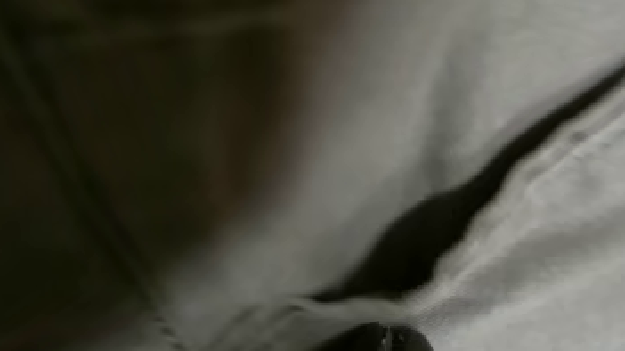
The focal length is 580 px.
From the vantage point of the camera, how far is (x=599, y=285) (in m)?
0.12

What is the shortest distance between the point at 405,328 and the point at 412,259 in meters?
0.01

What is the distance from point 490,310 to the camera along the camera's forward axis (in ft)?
0.36

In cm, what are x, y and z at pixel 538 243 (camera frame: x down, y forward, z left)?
(1.4, 11.0, -4.5)

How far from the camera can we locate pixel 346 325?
0.334 ft

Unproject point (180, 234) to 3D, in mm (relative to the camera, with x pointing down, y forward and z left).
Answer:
(9, 90, 19)

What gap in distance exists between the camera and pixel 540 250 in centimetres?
11.1

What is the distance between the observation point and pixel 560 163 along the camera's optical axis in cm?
10.9

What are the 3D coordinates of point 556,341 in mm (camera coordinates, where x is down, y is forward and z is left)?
(36, 119, -52)

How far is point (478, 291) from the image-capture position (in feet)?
0.35

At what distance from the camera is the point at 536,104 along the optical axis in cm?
10.7

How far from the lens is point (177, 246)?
0.296 feet

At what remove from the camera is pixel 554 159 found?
0.355 ft
